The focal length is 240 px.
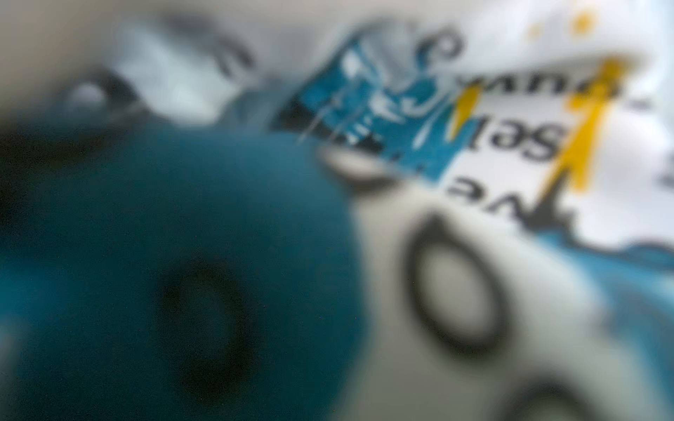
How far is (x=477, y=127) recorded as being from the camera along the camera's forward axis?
60 millimetres

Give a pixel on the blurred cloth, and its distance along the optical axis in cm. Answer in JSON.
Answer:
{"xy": [510, 128], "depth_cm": 5.6}

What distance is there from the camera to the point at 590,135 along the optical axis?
50 millimetres

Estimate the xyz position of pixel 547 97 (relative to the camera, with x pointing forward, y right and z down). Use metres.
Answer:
(0.053, 0.049, -0.022)

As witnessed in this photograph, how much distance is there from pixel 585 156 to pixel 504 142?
1.4cm

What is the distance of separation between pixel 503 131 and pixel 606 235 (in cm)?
2.7

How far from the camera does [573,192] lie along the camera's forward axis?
46 mm

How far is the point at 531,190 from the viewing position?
4.9 cm

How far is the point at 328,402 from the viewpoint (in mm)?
72

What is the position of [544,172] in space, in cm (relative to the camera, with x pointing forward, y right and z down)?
(4.9, 4.5, -0.6)

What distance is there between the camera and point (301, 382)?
0.076 meters

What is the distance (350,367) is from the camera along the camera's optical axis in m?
0.077

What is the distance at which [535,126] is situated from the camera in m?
0.052
